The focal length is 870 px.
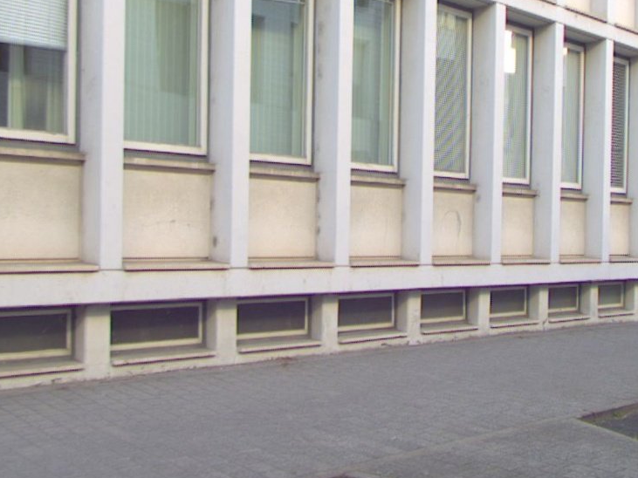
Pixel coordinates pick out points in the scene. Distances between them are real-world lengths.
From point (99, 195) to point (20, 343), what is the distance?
126 cm

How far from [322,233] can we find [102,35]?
300 cm

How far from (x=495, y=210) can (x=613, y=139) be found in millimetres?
3664

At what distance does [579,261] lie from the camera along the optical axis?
458 inches

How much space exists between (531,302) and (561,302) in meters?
0.76

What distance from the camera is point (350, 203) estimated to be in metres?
9.02

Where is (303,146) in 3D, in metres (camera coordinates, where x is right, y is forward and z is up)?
(-0.16, 8.72, 0.90)

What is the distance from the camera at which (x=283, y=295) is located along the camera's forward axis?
27.9 feet

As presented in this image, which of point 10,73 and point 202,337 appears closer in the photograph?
point 10,73

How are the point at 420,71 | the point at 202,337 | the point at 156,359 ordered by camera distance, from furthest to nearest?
the point at 420,71
the point at 202,337
the point at 156,359

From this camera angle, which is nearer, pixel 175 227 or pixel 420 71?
pixel 175 227

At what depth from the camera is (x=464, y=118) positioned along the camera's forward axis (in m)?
10.5

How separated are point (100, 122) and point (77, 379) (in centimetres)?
196

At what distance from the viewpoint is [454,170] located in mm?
10253

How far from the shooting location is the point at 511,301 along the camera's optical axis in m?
11.2

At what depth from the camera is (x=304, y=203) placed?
8581 mm

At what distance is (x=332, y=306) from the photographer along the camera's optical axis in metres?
8.73

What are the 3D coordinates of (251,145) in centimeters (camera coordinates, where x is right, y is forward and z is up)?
(-67, 871, 91)

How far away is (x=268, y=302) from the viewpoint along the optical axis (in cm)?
842

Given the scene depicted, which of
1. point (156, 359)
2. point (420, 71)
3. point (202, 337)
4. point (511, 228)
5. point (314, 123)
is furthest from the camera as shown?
point (511, 228)

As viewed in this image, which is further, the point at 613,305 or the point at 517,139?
the point at 613,305

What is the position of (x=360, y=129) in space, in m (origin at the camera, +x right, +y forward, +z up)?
(0.47, 9.77, 1.19)

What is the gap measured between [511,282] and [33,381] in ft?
21.2
